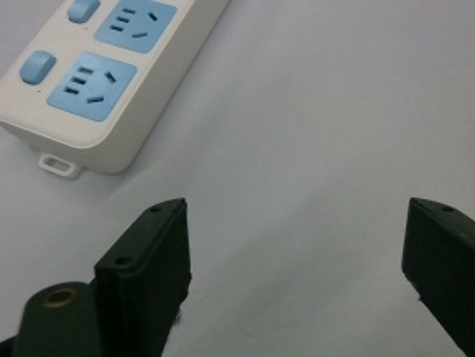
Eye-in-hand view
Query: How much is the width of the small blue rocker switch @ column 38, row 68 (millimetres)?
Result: about 14 millimeters
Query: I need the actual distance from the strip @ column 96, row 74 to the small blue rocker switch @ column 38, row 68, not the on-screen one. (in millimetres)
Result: about 29 millimeters
